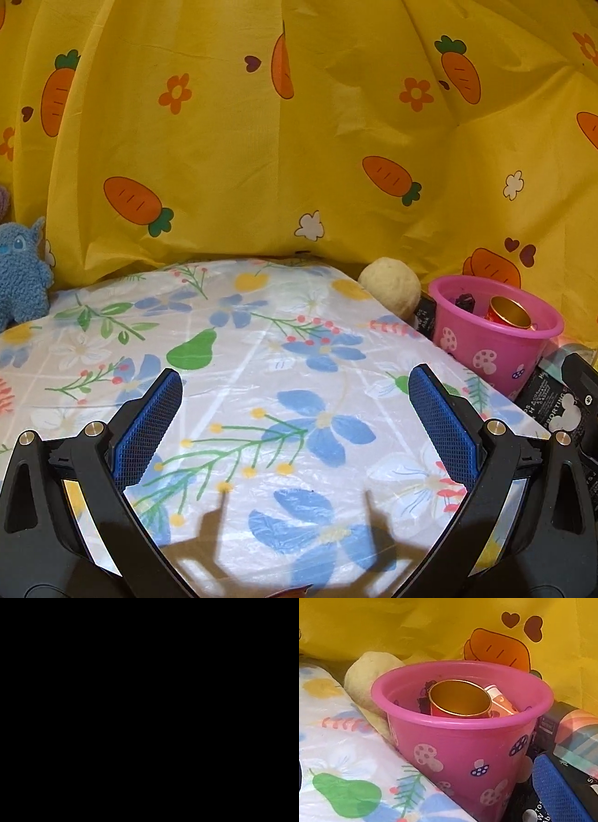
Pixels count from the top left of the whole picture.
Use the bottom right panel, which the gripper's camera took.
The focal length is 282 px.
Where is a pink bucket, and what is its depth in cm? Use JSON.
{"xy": [463, 750], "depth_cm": 29.1}
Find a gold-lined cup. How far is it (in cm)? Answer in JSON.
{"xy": [459, 698], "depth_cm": 33.4}
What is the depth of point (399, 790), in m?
0.288
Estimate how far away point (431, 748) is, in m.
0.303
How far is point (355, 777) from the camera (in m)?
0.304
